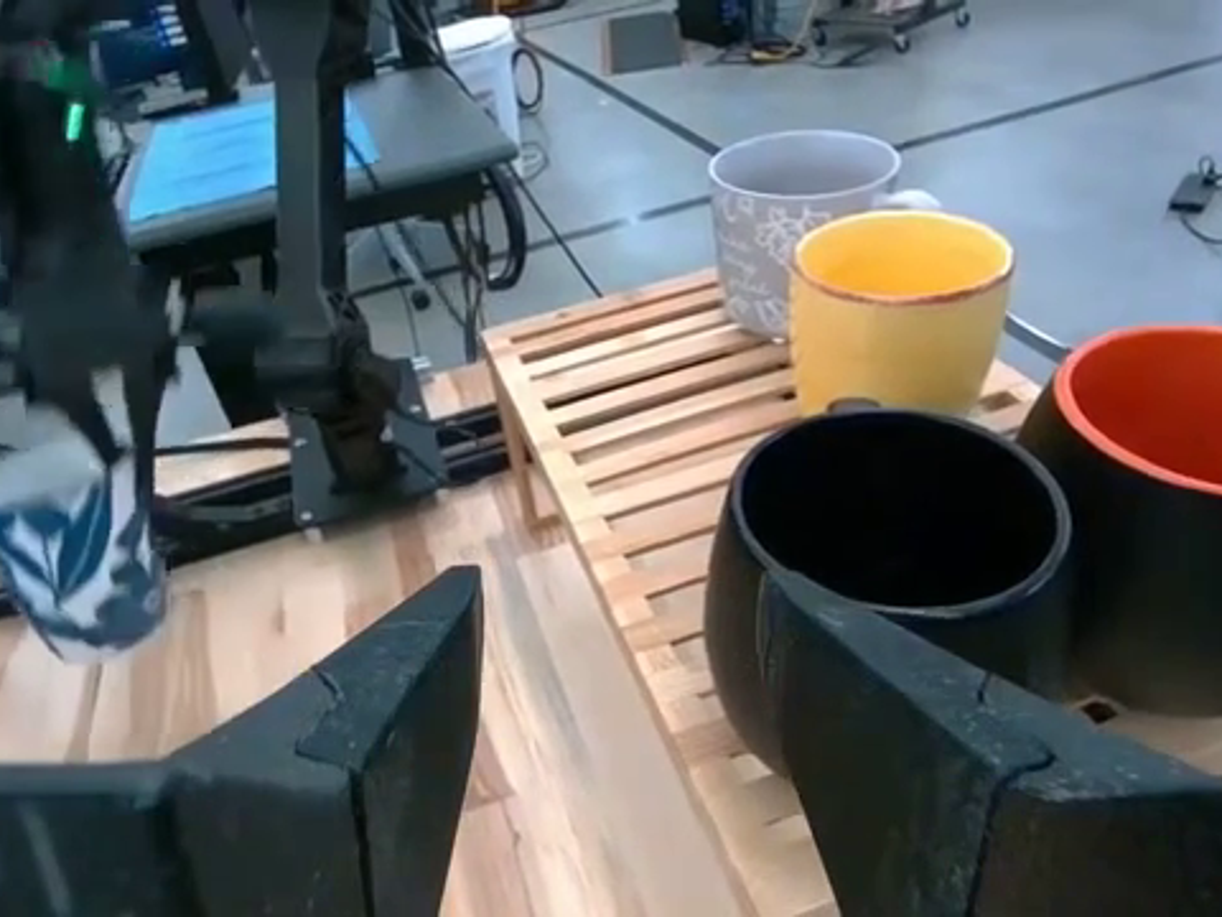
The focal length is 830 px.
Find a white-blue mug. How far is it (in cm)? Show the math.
Location: (54, 510)
Endpoints: (4, 582), (147, 511)
Span in pixels = √((147 - 4)² + (582 - 511)²) = 160 px
Physical span ≈ 8.0 cm
Depth = focal length × physical span / span in pixels = 830 × 8.0 / 160 = 41.5 cm
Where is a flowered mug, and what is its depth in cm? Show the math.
Location: (833, 166)
Endpoints: (719, 271), (875, 141)
Span in pixels = √((875 - 719)² + (271 - 141)²) = 203 px
Physical span ≈ 11.0 cm
Depth = focal length × physical span / span in pixels = 830 × 11.0 / 203 = 45.0 cm
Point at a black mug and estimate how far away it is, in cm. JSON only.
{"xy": [897, 508], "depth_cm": 27.1}
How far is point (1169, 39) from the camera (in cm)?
368.6
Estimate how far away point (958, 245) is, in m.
0.353
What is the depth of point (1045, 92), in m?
3.391
